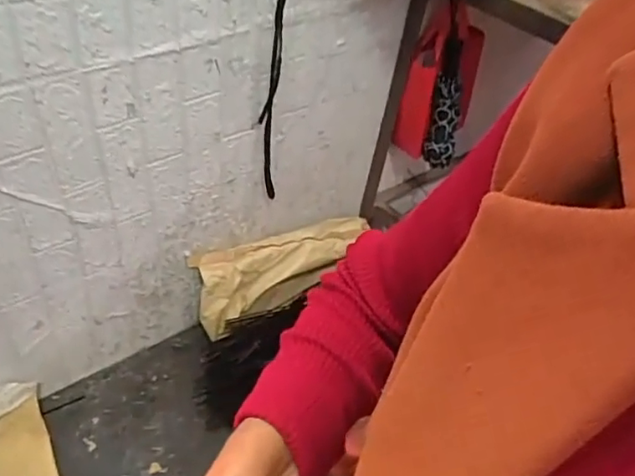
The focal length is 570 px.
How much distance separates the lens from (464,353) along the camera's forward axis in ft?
0.635

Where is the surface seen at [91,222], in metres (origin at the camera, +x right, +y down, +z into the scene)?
(-0.403, -0.027, 0.996)

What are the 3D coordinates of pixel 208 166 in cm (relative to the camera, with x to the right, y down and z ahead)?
(-21.1, -13.8, 110.1)

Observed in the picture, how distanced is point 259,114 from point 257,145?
0.079m

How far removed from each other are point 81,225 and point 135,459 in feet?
1.627

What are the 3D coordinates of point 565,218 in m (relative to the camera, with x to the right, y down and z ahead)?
(0.071, -0.005, 0.174)

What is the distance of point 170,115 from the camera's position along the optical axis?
38.06 inches

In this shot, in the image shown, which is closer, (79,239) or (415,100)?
(79,239)

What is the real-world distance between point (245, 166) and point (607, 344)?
104.9cm

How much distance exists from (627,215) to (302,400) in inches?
9.23

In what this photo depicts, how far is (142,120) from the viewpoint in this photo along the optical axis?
93.6cm

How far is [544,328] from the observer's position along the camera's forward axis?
0.173 meters

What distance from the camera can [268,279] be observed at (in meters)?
1.306

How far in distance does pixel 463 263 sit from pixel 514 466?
0.216ft

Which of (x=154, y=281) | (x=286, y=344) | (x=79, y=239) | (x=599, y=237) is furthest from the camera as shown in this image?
(x=154, y=281)

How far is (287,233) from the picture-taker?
1.342 metres

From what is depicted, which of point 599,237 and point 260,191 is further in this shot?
point 260,191

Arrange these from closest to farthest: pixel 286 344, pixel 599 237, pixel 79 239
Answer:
pixel 599 237 < pixel 286 344 < pixel 79 239

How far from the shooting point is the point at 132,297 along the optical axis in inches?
46.80

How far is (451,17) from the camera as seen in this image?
3.879ft

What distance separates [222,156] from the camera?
1.111 meters

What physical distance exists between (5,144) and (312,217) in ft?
2.397

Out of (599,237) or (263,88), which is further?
(263,88)
